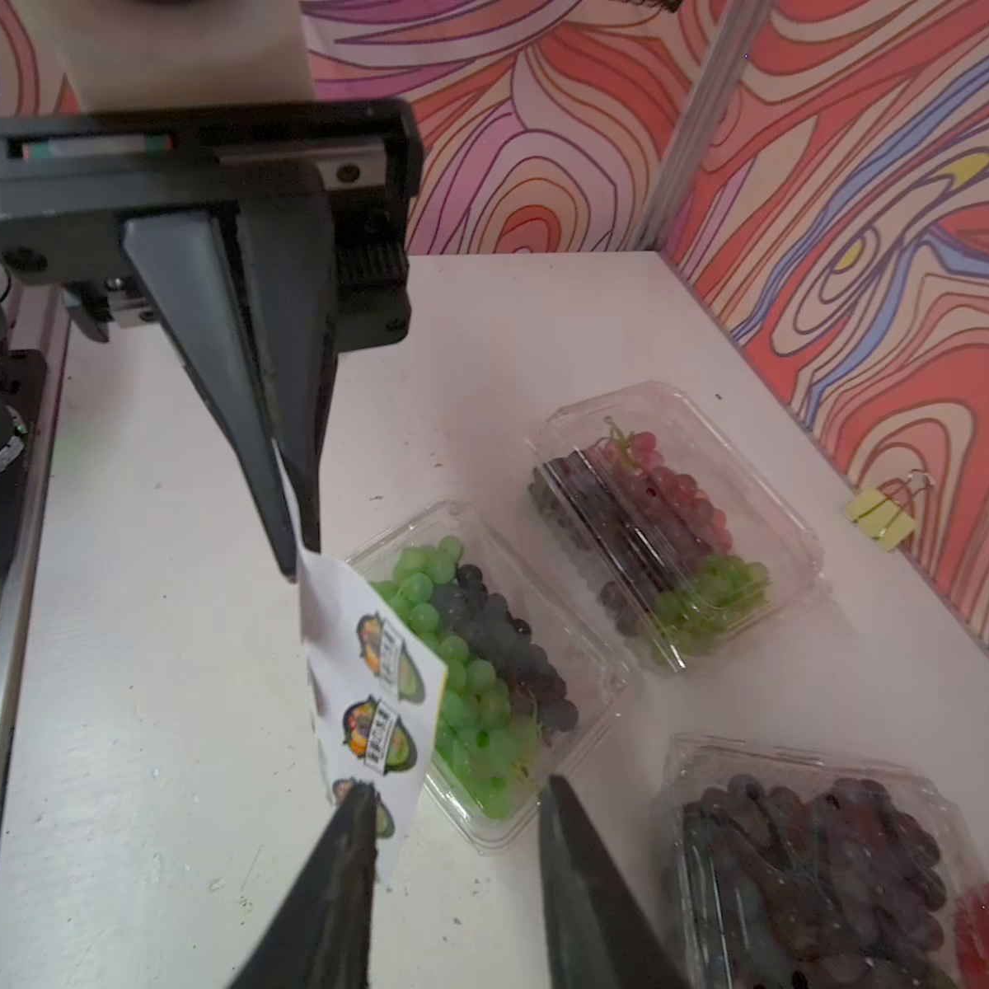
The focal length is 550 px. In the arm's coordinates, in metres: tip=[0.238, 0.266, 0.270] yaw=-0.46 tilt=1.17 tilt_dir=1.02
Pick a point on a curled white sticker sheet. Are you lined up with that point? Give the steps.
Curled white sticker sheet: pixel (377, 677)
Where the gripper would land if lowered vertically: (356, 929)
Error right in the image ≈ -0.016 m (as if seen from straight overhead; perspective puts the point's pixel right of the landing spot)
Error up in the image ≈ 0.029 m
Image right, in the arm's axes = (cos(yaw), sin(yaw)) = (cos(-0.46), sin(-0.46)) = (0.896, -0.444)
Image up, in the arm's axes = (-sin(yaw), cos(yaw)) = (0.444, 0.896)
Move = error right · image right + error up · image up = -0.016 · (0.896, -0.444) + 0.029 · (0.444, 0.896) = (-0.001, 0.033) m
Goal = tip + move = (0.238, 0.266) + (-0.001, 0.033) = (0.237, 0.299) m
Length of the move = √((-0.001)² + 0.033²) = 0.033 m
Lined up (within 0.02 m)? 0.033 ≥ 0.02, so no
